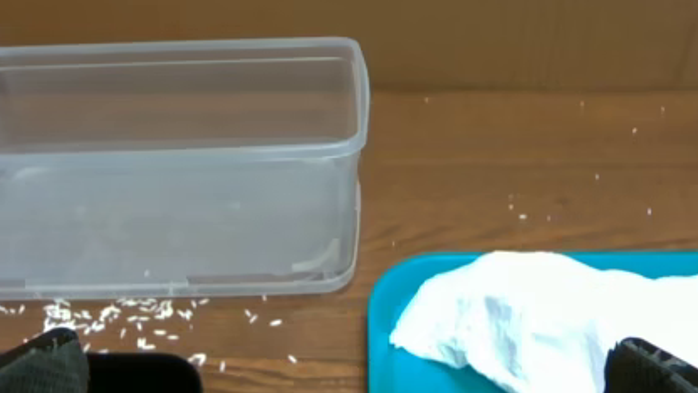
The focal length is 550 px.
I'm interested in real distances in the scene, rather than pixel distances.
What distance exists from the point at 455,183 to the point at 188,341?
0.790 ft

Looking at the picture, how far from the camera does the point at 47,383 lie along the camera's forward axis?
3.34 inches

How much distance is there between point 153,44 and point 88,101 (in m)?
0.08

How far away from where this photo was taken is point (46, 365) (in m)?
0.09

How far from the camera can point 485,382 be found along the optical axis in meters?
0.28

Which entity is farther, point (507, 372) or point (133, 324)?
point (133, 324)

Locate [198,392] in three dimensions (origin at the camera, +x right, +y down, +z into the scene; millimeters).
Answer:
(-66, 86, 244)

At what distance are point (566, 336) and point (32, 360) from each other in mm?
236

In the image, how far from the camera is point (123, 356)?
10.09 inches

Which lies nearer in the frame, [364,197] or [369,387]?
[369,387]

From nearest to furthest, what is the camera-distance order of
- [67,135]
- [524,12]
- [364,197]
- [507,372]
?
[507,372] < [364,197] < [67,135] < [524,12]

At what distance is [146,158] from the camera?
0.29 metres

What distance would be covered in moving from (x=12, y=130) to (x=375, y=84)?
358mm

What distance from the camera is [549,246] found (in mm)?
377

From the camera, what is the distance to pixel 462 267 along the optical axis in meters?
0.32

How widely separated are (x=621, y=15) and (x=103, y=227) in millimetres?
525

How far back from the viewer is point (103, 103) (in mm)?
454

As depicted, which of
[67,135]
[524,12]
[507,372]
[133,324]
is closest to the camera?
[507,372]

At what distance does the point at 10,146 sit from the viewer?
466 millimetres

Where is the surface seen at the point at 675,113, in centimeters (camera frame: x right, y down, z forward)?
(32.8, -8.4, 54.0)

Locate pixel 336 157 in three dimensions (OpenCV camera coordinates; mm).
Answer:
(-7, -21, 288)

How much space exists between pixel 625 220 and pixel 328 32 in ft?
1.15

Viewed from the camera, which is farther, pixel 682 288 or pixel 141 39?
pixel 141 39
